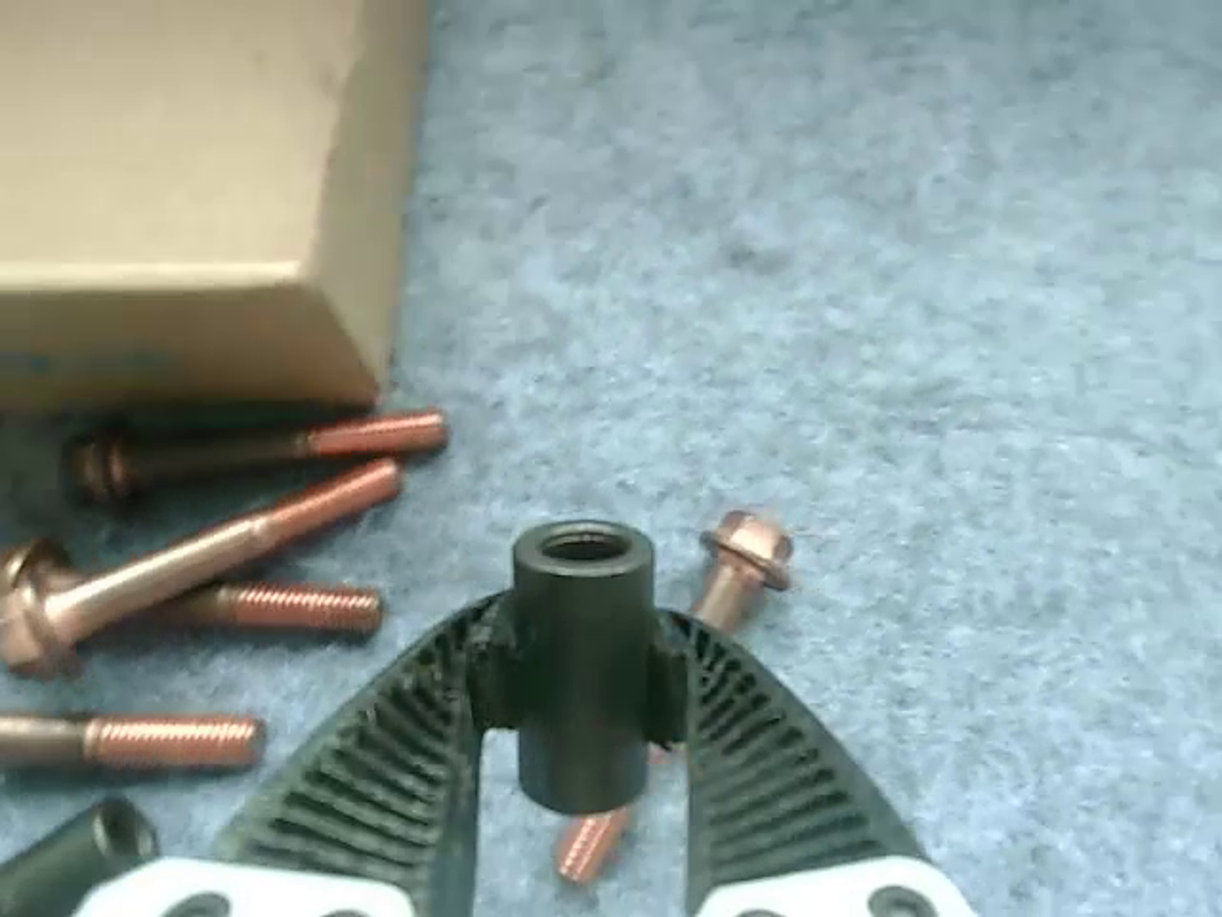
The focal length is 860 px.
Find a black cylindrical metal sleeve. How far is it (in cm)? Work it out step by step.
Position in the image: (583, 612)
Edges: (584, 522), (584, 812)
Size in the image = 812 - 522 = 290 px
Actual size ≈ 3.9 cm
Depth = focal length * actual size / size in the image = 860 * 3.9 / 290 = 11.6 cm
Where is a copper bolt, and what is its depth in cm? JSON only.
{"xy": [146, 740], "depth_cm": 16.1}
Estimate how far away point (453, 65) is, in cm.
22.1
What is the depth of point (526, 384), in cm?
19.3
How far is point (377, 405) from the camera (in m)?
0.19
